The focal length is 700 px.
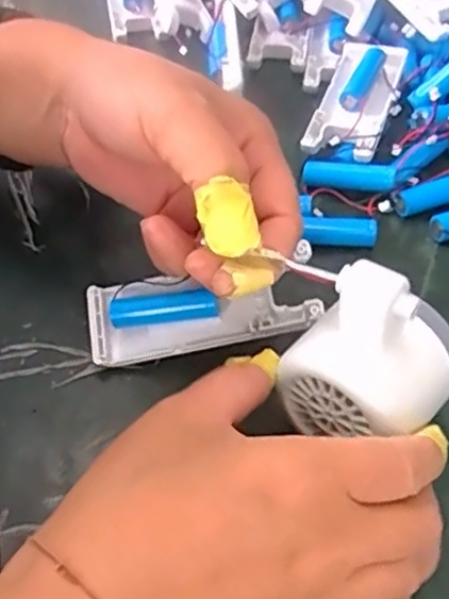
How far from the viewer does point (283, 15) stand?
49.6 centimetres

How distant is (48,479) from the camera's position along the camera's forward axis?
29.2cm

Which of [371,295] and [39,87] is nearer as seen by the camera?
[371,295]

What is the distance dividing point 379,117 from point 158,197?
164 mm

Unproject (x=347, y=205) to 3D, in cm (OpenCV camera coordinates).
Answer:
(6.6, -5.1, 38.7)

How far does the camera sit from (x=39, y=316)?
34.7 cm

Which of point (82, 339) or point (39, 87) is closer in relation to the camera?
point (39, 87)

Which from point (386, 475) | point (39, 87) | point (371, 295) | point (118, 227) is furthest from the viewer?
point (118, 227)

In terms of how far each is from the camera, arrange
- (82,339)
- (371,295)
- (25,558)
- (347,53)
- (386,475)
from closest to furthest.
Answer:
(25,558)
(386,475)
(371,295)
(82,339)
(347,53)

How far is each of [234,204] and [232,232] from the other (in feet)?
0.033

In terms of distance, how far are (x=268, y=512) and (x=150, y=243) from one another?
0.413ft

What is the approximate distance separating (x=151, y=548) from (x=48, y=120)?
190 mm

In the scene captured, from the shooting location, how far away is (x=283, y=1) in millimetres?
491

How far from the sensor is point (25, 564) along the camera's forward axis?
0.666 ft

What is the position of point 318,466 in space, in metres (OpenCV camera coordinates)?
(0.030, 0.053, 0.223)

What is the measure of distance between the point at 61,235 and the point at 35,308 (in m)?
0.050

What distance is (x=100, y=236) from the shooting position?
1.254 ft

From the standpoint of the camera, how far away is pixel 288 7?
0.495 m

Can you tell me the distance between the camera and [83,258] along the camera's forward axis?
0.374 meters

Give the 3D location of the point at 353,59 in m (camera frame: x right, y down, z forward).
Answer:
(0.081, -0.153, 0.453)

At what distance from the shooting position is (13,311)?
0.347 metres

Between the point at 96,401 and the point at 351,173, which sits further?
the point at 351,173
